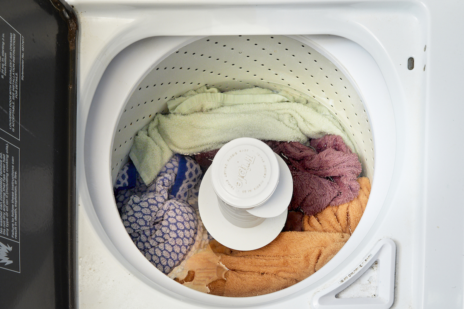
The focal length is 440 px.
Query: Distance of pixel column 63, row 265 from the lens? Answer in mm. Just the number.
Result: 653
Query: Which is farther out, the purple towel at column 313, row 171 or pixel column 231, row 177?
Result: purple towel at column 313, row 171
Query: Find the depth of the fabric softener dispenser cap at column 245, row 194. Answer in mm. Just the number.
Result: 727
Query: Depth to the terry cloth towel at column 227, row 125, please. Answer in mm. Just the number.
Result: 959
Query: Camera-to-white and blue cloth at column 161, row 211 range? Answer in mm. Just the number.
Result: 872
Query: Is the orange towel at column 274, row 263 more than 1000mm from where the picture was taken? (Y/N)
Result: N
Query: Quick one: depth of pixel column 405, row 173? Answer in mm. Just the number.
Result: 670
